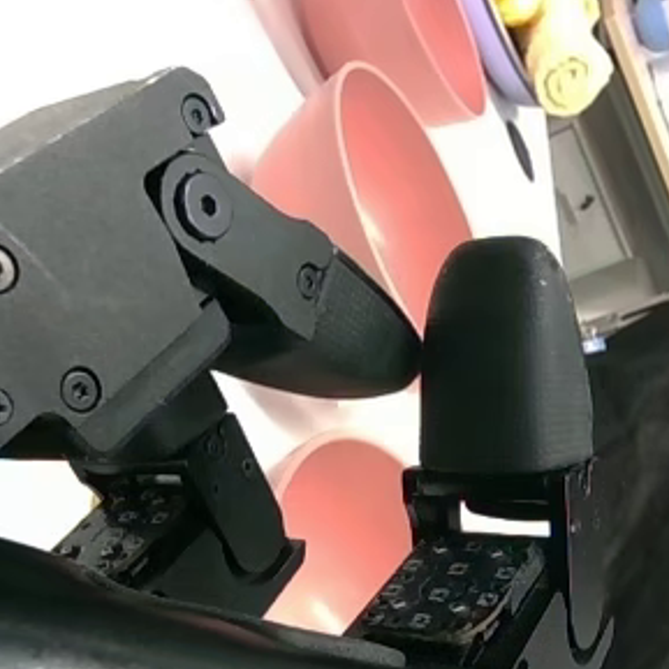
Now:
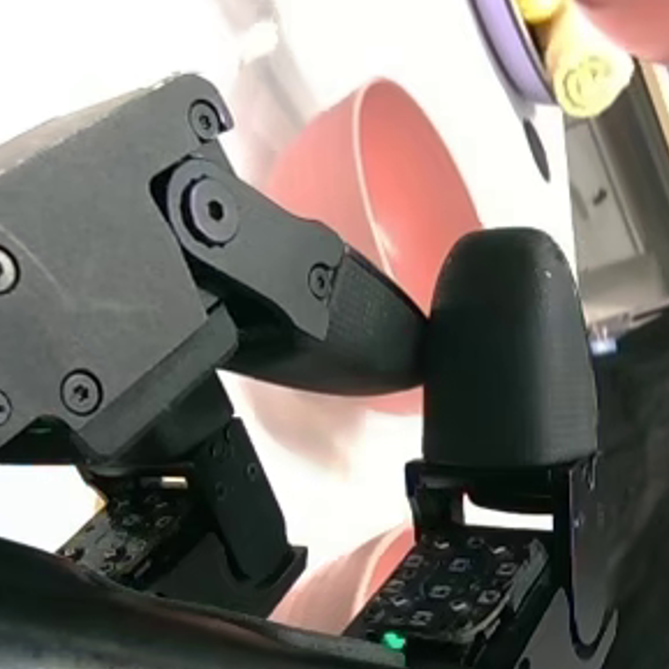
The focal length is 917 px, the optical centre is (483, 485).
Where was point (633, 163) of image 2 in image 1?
[617, 166]
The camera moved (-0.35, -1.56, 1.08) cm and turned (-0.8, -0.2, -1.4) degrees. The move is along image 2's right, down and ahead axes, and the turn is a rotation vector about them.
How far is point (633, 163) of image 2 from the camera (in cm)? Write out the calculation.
Same point in image 1: (617, 166)
Lens distortion: small
Without the rotation = (617, 166) rotated by (0.8, 0.2, 1.4) degrees = (629, 155)
Shift in y = 155 − 163 = -8 px, too small to triangulate
Depth by eye ≈ 197.7 cm
